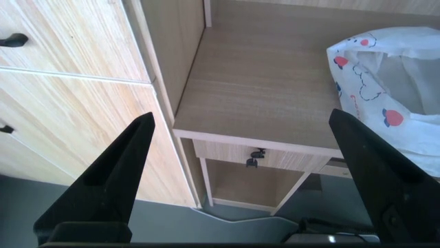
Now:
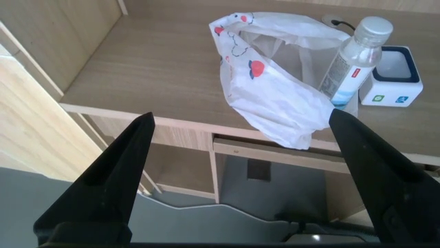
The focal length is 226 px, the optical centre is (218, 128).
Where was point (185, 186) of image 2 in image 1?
[242, 199]
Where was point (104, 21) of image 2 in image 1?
[196, 35]
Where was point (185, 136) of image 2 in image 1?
[296, 158]
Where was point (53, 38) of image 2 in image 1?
[173, 60]
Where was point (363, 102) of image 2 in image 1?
out of view
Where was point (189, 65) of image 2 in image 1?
[298, 83]
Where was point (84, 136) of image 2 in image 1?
[172, 159]
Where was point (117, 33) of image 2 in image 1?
[207, 48]
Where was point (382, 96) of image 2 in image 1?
out of view
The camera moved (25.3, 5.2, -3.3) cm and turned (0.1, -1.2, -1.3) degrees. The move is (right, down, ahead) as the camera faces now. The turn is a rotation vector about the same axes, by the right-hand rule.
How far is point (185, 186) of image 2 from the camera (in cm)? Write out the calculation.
Same point in image 1: (242, 199)
Lens distortion: small
With the camera's turn undone = (242, 199) rotated by (-0.1, 1.2, 1.3) degrees = (245, 200)
Parallax in x = 245 - 185 = 60 px
Pixels from centre = 245 - 218 = 27 px
Depth = (focal length * move right - pixels from centre * move ahead) / parallax = (226 * 25.3 - 27 * (-3.3)) / 60 = (5717.8 - (-89.1)) / 60 = 5806.9 / 60 = 96.8 cm
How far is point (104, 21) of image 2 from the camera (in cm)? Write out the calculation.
Same point in image 1: (196, 35)
Lens distortion: small
With the camera's turn undone = (196, 35) rotated by (-0.1, 1.2, 1.3) degrees = (203, 35)
Parallax in x = 203 - 104 = 99 px
Pixels from centre = 203 - 218 = -15 px
Depth = (focal length * move right - pixels from centre * move ahead) / parallax = (226 * 25.3 - (-15) * (-3.3)) / 99 = (5717.8 - 49.5) / 99 = 5668.3 / 99 = 57.3 cm
